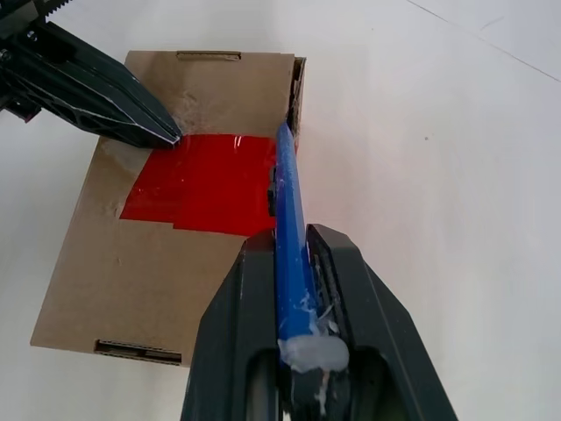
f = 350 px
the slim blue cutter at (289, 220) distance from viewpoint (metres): 0.085
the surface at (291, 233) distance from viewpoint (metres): 0.080
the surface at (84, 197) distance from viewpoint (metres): 0.145
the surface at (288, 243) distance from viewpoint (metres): 0.076
